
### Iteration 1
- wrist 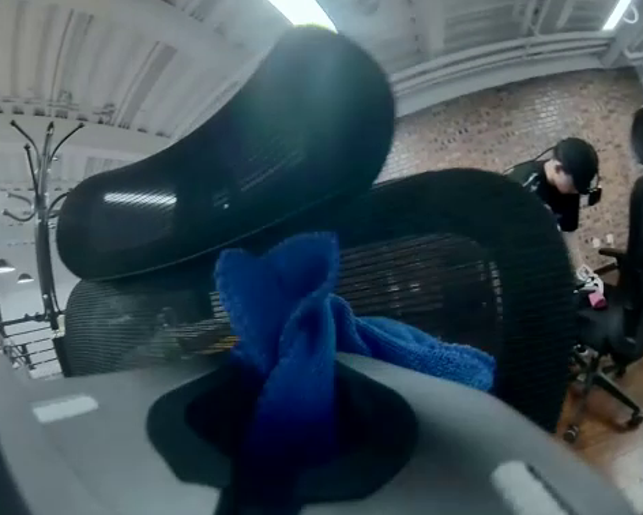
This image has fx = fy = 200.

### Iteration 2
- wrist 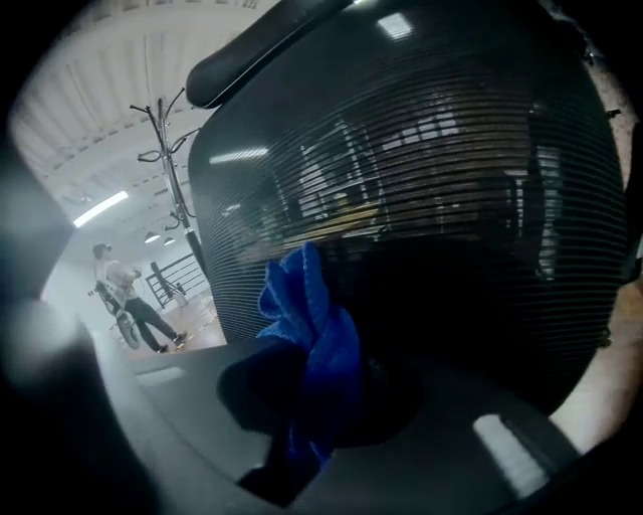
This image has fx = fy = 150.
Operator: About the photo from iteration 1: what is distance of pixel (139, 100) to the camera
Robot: 1.24 m or so.
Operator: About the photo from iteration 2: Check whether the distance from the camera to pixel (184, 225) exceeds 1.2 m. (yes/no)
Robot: No.
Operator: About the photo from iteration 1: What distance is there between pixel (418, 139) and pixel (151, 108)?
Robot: ~3.00 m
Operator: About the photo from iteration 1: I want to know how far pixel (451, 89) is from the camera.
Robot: Roughly 1.76 m.
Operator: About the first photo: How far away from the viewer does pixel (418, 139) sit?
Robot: About 2.07 m.
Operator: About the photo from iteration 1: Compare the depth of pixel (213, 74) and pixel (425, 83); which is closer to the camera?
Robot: The closer one is pixel (213, 74).
